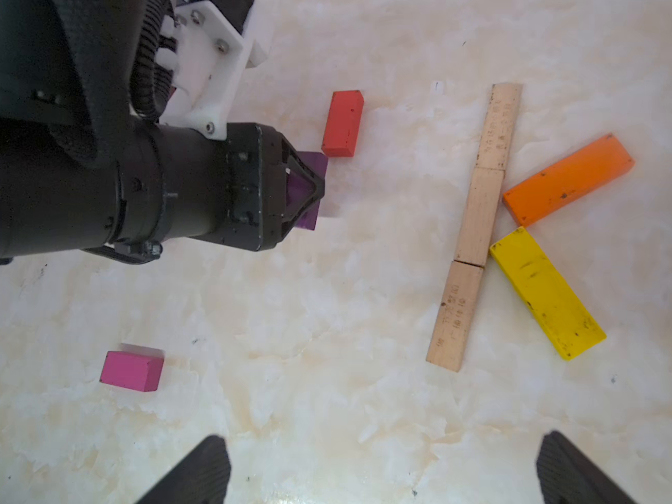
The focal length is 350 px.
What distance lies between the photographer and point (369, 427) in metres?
0.27

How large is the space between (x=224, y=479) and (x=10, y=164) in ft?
0.40

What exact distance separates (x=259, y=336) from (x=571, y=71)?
353 mm

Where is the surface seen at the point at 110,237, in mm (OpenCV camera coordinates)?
(-99, -6, 168)

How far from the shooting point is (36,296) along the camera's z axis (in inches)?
18.58

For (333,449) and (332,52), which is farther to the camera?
(332,52)

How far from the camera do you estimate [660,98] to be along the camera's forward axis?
0.24 m

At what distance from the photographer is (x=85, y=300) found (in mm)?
436

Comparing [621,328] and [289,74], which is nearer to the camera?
[621,328]

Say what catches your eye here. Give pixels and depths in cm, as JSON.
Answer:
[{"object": "cream marbled tabletop", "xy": [367, 401], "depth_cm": 27.5}, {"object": "magenta painted block", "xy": [133, 370], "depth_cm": 35.8}, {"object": "orange painted bar", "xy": [568, 181], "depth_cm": 24.3}, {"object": "yellow painted bar", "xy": [546, 293], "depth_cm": 23.0}]

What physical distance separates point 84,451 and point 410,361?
34.3cm

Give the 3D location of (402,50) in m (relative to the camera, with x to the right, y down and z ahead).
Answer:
(0.070, -0.194, 0.354)

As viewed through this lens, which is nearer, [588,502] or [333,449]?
[588,502]

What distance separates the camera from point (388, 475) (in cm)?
25.4

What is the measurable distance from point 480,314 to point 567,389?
7.4cm

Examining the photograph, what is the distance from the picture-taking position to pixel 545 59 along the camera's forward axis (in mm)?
289

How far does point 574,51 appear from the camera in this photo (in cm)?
28.1

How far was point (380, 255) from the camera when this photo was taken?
0.30 metres
